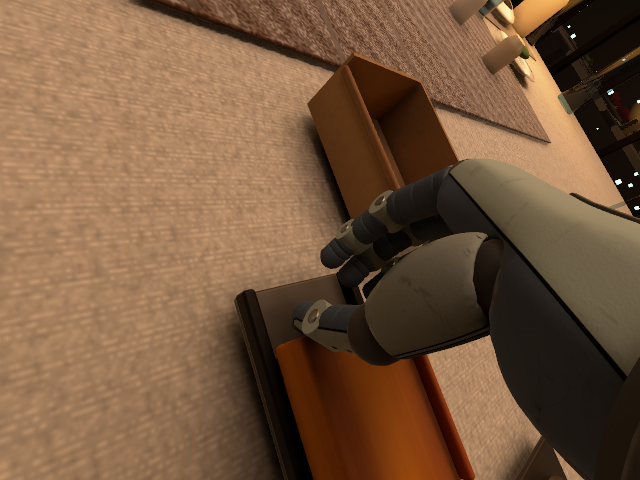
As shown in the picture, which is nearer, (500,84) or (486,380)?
(486,380)

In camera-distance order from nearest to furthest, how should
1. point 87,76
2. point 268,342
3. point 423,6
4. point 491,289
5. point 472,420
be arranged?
point 491,289, point 268,342, point 87,76, point 472,420, point 423,6

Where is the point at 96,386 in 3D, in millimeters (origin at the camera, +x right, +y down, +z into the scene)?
(-88, 58, 137)

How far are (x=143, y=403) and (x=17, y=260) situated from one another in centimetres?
7.6

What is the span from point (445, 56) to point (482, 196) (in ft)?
2.015

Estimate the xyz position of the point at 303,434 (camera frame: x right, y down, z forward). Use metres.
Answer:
(-0.007, 0.081, 0.145)

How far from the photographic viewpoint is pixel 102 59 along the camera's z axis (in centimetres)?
19.5

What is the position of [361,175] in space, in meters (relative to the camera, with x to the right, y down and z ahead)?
(0.029, -0.046, 0.246)

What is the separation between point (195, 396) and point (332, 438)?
66mm

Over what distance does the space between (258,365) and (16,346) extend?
0.295 ft

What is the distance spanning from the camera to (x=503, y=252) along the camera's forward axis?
0.236ft

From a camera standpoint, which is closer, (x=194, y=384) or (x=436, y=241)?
(x=436, y=241)

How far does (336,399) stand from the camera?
0.139 m

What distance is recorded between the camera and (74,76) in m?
0.181

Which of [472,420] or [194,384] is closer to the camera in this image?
[194,384]

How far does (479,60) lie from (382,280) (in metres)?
0.829

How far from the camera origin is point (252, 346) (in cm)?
15.7

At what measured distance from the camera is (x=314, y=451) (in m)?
0.141

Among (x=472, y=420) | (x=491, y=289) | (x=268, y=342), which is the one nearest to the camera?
(x=491, y=289)

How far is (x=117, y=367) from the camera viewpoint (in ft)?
0.470

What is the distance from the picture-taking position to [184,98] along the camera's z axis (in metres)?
0.220

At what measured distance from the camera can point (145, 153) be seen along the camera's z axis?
18.8 centimetres
